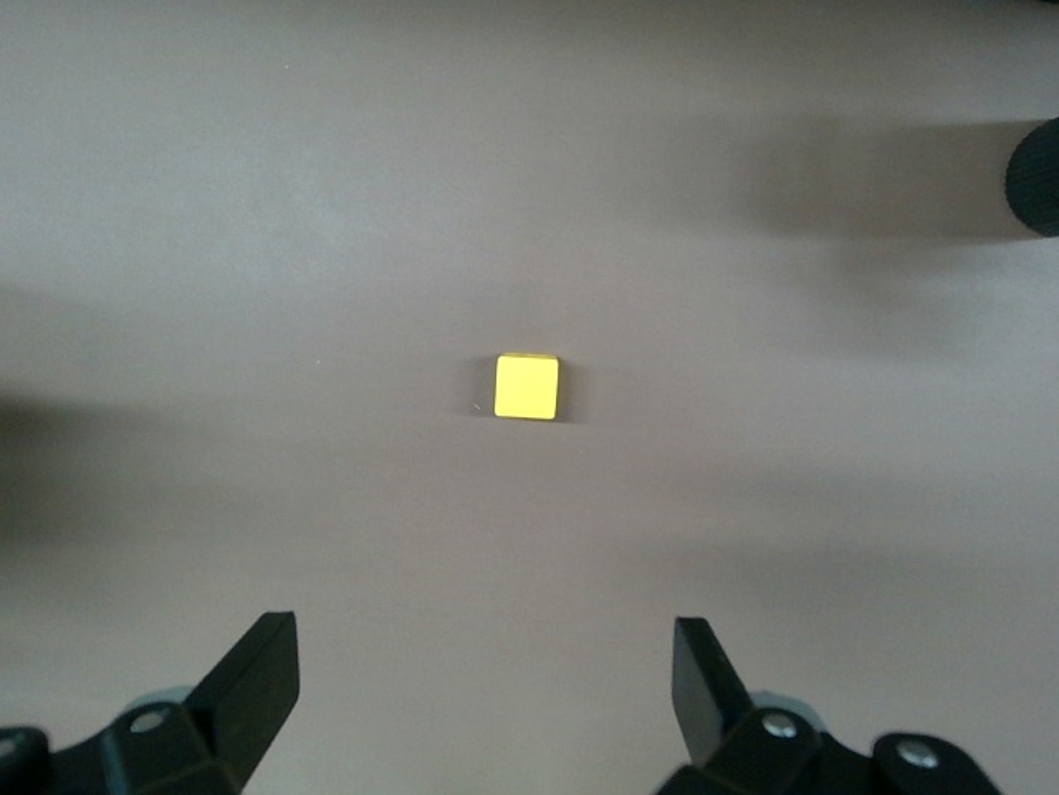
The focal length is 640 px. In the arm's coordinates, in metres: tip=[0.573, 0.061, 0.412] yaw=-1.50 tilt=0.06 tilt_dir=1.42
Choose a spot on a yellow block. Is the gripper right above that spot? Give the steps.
Yellow block: at (527, 376)
Where the gripper would land: (543, 418)
Gap right in the picture: about -0.011 m
Gap up in the picture: about 0.042 m
Picture right, in the arm's axes = (cos(yaw), sin(yaw)) = (cos(-1.50), sin(-1.50)) = (0.071, -0.997)
Picture up, in the arm's axes = (-sin(yaw), cos(yaw)) = (0.997, 0.071)
Move = gap right * picture right + gap up * picture up = -0.011 * (0.071, -0.997) + 0.042 * (0.997, 0.071) = (0.041, 0.014) m
New position = tip + move = (0.573, 0.061) + (0.041, 0.014) = (0.614, 0.075) m
Length of the move = sqrt(0.041^2 + 0.014^2) = 0.043 m
Lined up (within 0.02 m)? 0.043 >= 0.02, so no
